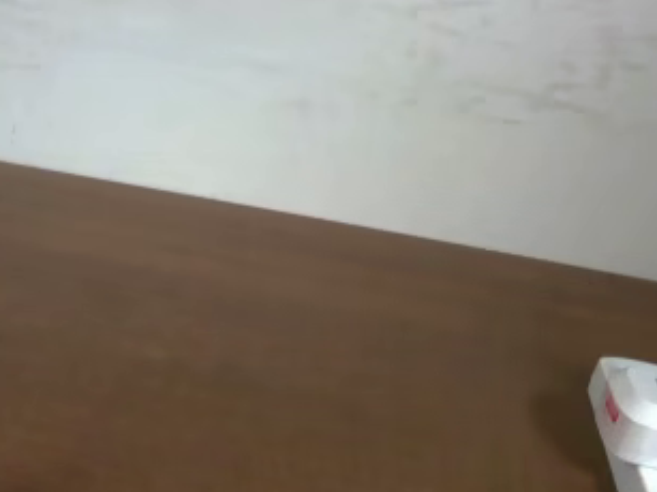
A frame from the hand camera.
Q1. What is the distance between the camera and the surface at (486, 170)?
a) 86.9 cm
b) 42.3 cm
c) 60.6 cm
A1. c) 60.6 cm

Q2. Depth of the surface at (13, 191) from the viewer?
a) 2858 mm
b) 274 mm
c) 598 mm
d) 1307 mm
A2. c) 598 mm

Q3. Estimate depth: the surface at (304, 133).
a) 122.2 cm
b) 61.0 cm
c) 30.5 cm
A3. b) 61.0 cm

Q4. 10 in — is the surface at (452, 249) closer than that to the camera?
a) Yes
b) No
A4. b) No

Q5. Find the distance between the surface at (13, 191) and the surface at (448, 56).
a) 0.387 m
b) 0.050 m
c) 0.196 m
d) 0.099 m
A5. a) 0.387 m

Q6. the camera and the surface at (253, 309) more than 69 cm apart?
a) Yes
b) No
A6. b) No

